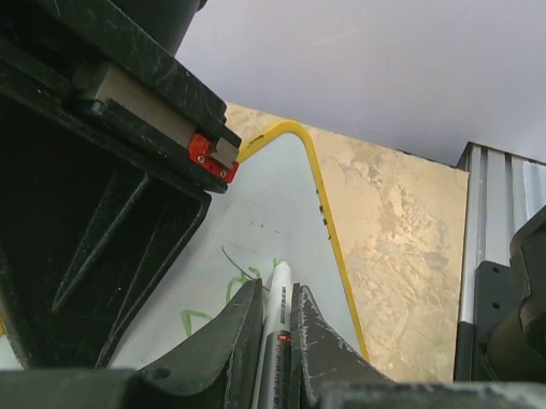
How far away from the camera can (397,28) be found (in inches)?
18.17

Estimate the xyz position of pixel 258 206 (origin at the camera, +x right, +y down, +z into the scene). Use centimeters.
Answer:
(-0.6, 0.1, 19.1)

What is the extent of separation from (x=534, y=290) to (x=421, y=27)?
32.8cm

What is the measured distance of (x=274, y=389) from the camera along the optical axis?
3.75 inches

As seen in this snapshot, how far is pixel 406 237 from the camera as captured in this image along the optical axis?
1.333ft

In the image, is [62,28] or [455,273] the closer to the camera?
[62,28]

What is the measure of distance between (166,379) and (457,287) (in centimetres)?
35.8

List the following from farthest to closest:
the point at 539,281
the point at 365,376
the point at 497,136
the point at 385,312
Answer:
the point at 497,136
the point at 385,312
the point at 539,281
the point at 365,376

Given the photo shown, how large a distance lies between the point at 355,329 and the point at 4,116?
23.8cm

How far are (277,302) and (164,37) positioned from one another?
3.29 inches

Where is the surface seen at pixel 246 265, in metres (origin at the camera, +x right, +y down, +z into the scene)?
(-0.012, 0.028, 0.188)

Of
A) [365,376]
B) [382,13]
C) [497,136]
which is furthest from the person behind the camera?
[497,136]

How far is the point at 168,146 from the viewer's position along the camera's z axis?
0.368 feet

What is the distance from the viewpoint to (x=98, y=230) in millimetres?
122

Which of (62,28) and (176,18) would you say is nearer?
(62,28)

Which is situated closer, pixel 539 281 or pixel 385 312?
pixel 539 281

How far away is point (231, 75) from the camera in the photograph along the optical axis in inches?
22.69

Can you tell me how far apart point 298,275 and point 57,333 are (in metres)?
0.124

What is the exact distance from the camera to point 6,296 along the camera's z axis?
10.7 cm

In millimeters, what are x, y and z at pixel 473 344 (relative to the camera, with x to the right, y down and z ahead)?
(162, 113, 323)

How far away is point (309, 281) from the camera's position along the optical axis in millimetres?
228

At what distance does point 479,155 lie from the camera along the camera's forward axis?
50.6 cm

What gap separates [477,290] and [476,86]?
0.803 feet
